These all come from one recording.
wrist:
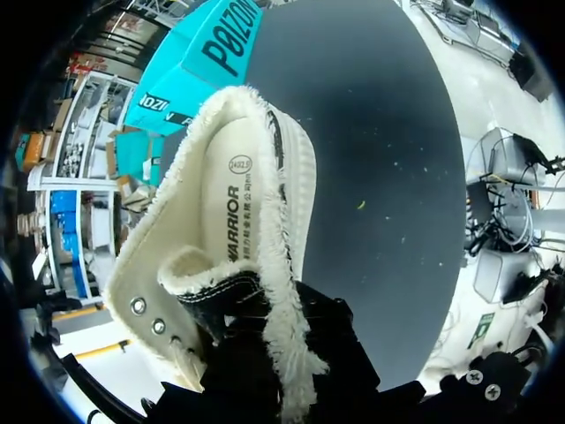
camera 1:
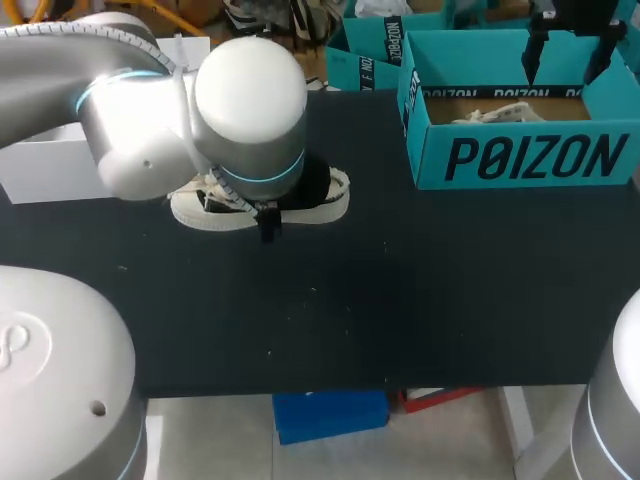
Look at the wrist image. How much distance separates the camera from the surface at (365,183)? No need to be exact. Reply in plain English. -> 22 centimetres.
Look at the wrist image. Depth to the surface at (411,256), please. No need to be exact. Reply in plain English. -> 20 centimetres or so.
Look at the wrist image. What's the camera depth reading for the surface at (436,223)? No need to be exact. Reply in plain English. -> 18 centimetres.
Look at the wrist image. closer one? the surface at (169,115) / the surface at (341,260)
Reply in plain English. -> It looks like the surface at (341,260) is nearer.
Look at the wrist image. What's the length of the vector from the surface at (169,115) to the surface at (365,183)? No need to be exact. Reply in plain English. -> About 42 centimetres, straight-line.
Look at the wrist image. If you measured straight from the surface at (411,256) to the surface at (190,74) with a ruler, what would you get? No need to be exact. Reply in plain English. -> Roughly 41 centimetres.
